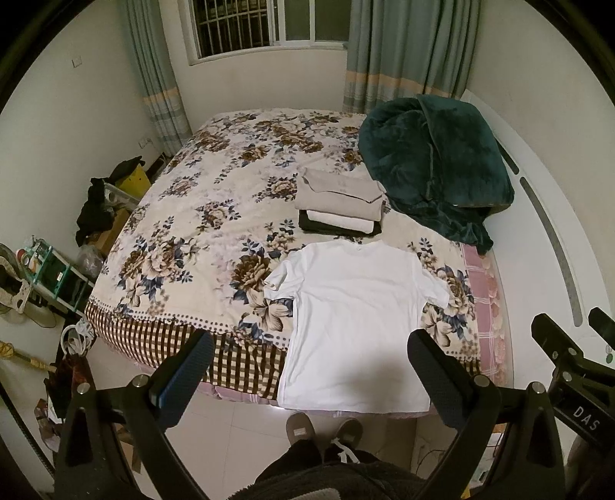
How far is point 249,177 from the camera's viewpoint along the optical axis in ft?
3.391

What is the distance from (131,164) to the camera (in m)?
1.369

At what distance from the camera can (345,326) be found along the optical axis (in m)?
0.683

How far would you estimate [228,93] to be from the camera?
1468mm

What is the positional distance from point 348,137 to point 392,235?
2.340 ft

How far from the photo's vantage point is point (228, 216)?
0.909m

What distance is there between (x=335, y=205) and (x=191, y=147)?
1.073 m

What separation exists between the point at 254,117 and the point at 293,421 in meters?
1.792

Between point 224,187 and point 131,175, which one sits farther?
point 131,175

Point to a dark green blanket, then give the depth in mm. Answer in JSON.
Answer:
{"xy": [434, 165], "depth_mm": 859}

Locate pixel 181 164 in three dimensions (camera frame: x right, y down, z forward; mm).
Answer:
(-731, -543, 1126)

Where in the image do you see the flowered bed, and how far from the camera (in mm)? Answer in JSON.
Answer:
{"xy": [200, 215], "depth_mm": 914}

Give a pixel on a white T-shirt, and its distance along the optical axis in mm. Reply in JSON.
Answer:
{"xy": [354, 323], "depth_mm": 686}

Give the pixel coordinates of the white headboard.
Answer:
(554, 246)

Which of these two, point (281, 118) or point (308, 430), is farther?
point (281, 118)

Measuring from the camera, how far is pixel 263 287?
0.754 meters

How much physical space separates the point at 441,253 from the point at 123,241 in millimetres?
1390

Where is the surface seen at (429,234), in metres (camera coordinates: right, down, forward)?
(0.489, -0.101, 0.869)

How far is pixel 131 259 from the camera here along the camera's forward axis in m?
0.799

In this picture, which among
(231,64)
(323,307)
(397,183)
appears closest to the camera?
(323,307)

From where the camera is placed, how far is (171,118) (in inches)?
61.58
